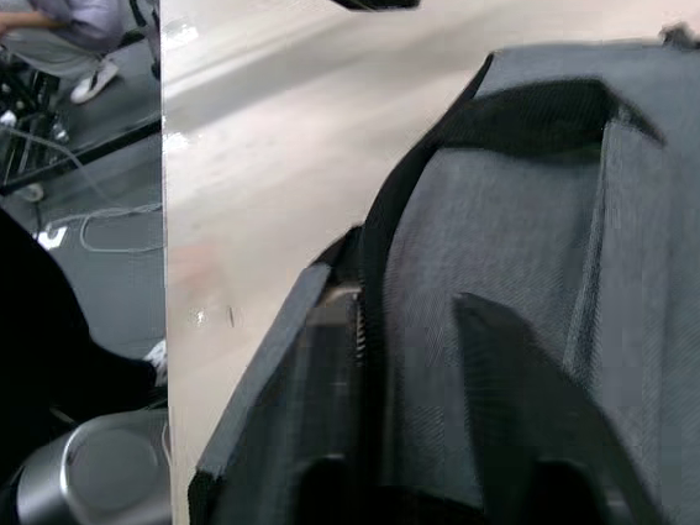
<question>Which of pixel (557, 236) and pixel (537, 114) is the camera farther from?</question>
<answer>pixel (537, 114)</answer>
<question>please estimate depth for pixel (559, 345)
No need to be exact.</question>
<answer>9 cm</answer>
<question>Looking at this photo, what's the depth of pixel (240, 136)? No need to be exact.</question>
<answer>30 cm</answer>
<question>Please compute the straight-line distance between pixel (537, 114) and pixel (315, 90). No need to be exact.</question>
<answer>19 cm</answer>
